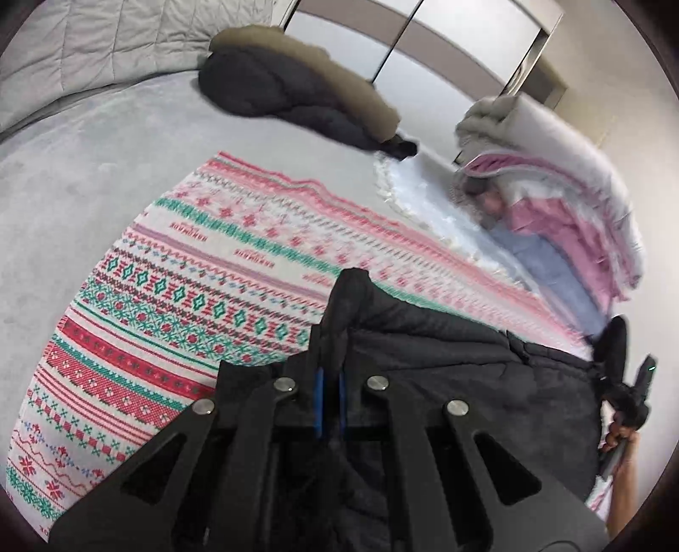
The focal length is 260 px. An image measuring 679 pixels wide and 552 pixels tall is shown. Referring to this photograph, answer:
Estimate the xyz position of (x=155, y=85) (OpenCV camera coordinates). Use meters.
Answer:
(-0.384, -0.407, 0.367)

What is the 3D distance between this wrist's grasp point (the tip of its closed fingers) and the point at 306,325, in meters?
0.084

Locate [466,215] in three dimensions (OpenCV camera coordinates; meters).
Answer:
(0.336, -0.133, 0.570)

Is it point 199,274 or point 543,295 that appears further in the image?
point 543,295

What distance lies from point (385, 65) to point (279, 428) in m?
1.913

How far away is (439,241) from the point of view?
1.408ft

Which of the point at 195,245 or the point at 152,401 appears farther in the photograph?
the point at 195,245

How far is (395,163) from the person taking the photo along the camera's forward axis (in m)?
0.618

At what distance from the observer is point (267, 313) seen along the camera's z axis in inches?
8.07

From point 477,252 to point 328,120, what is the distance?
1.431 ft

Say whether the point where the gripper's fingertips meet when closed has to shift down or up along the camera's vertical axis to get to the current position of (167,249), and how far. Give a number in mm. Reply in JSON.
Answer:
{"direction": "up", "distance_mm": 53}

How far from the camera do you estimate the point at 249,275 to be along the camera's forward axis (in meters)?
0.220

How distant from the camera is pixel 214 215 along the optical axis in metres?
0.244

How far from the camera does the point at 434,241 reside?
1.377 ft

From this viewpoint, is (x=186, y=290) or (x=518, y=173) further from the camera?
(x=518, y=173)

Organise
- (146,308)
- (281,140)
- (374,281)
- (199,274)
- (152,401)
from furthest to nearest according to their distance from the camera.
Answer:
1. (281,140)
2. (374,281)
3. (199,274)
4. (146,308)
5. (152,401)

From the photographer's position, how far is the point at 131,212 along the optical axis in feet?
0.646

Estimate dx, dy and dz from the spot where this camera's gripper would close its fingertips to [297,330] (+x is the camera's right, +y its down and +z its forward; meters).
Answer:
(-0.025, 0.013, 0.074)

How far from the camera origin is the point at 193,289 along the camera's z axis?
0.615ft

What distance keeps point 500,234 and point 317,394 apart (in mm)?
626

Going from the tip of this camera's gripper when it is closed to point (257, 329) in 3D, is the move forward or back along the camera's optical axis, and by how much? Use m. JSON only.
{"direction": "forward", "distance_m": 0.062}

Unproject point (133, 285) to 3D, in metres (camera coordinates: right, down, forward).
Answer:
(-0.152, 0.013, 0.162)

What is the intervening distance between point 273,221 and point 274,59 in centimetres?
43.7

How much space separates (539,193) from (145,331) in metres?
0.732

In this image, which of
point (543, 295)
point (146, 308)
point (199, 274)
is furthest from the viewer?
point (543, 295)

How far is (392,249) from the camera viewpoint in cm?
34.5

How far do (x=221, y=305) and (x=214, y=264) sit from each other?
41 millimetres
